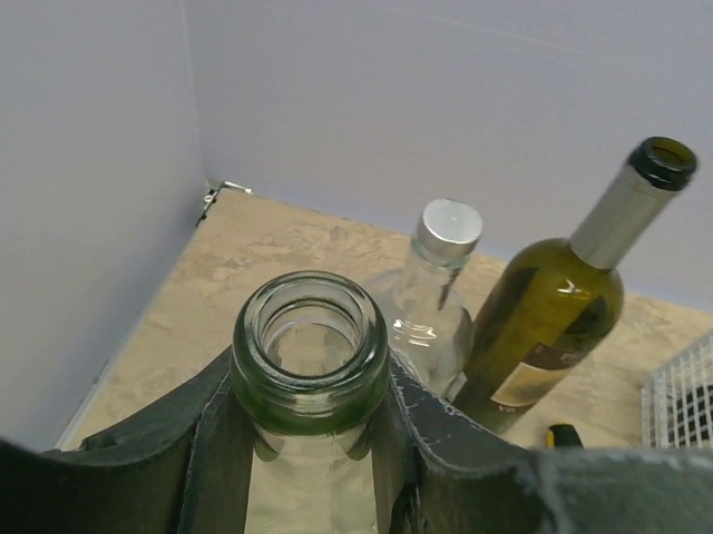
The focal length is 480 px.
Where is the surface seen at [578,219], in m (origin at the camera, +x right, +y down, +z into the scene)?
(0.239, -0.051, 0.524)

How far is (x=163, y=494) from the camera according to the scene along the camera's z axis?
60mm

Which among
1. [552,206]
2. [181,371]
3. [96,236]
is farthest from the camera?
[552,206]

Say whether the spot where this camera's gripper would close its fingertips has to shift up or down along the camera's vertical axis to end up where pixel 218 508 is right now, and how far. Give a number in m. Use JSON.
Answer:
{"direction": "down", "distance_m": 0.020}

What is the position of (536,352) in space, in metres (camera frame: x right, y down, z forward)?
(0.113, 0.054, 0.307)

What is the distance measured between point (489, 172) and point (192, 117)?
32.8 cm

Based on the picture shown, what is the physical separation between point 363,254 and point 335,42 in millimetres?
221

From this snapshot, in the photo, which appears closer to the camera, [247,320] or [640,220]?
[247,320]

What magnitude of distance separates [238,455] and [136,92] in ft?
1.302

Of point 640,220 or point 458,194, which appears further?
point 458,194

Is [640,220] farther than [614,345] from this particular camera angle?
No

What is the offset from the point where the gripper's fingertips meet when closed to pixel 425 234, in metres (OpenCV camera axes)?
(0.048, -0.042, 0.103)

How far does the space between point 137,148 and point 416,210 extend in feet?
1.000

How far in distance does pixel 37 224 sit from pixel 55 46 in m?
0.121

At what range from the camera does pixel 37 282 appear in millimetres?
345

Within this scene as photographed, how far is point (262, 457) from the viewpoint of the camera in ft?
0.390

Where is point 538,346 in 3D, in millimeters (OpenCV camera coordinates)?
(114, 50, 304)

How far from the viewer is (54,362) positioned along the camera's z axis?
1.266ft

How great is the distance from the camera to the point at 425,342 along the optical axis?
316mm

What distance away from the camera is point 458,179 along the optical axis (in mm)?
523

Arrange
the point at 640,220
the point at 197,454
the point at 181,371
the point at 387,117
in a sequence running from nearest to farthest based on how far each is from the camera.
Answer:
the point at 197,454, the point at 640,220, the point at 181,371, the point at 387,117

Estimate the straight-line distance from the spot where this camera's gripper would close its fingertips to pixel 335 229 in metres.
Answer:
0.423

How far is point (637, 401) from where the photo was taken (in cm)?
47.6

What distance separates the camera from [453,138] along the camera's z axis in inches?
19.18

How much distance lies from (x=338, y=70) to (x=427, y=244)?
27.9 cm

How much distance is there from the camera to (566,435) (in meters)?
0.416

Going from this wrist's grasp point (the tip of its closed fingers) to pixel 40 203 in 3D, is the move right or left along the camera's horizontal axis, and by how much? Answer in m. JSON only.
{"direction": "left", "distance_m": 0.211}
